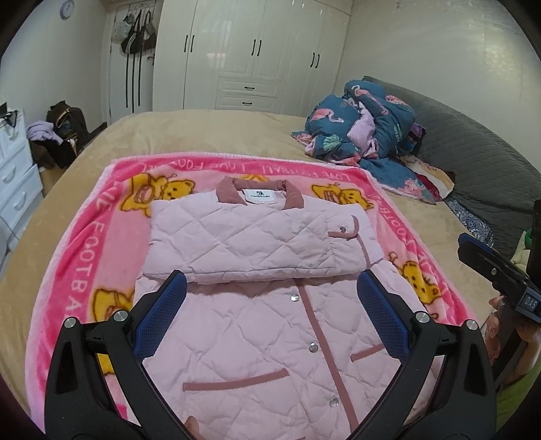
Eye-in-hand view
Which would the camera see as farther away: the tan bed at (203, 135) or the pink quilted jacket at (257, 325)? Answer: I'd go with the tan bed.
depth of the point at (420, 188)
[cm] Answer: Roughly 89.7 centimeters.
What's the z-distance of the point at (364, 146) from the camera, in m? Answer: Somewhere near 0.989 meters.
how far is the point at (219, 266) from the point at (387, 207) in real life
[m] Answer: Around 0.667 meters, point to point.
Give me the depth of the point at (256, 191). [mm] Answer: 589 millimeters.
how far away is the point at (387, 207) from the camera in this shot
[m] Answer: I'd say 0.709 meters.
